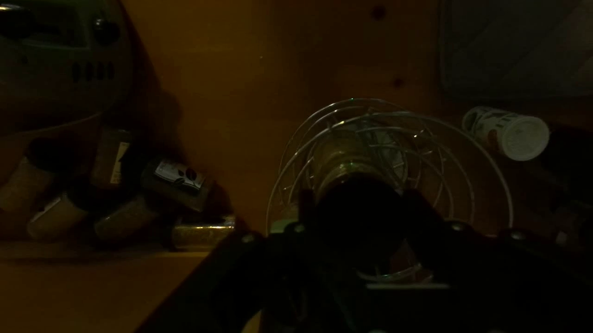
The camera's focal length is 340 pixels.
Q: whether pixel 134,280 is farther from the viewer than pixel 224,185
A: No.
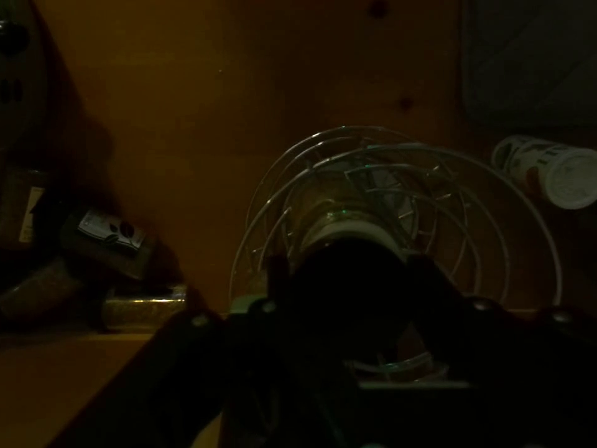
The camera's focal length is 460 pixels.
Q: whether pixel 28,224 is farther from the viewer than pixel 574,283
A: No.
